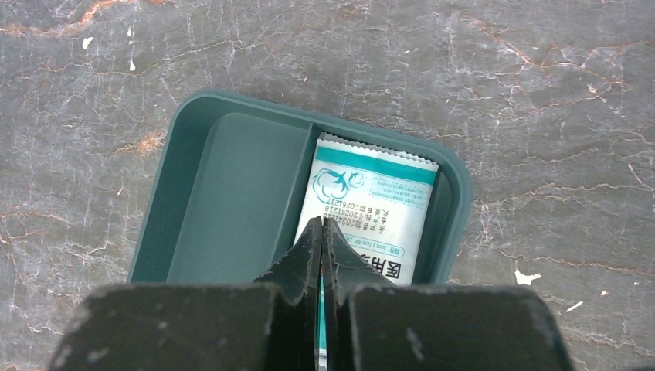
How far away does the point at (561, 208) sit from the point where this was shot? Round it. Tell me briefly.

The range from the camera to the point at (561, 208) is 6 in.

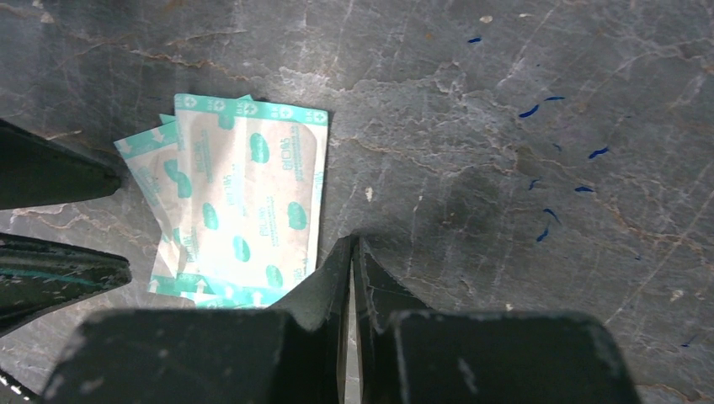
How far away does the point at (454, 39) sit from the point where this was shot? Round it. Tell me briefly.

The range from the camera to the point at (454, 39) is 5 in.

